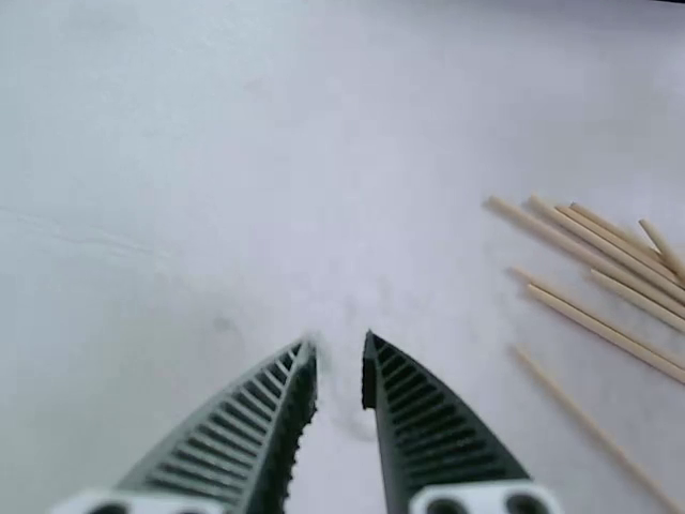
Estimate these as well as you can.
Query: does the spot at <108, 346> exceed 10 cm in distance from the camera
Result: yep
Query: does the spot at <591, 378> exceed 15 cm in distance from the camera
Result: yep
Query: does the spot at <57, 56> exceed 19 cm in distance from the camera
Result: yep
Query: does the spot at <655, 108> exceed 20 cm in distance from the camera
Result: yep
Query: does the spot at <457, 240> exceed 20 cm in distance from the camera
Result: yep
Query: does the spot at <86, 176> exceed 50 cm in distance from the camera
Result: nope
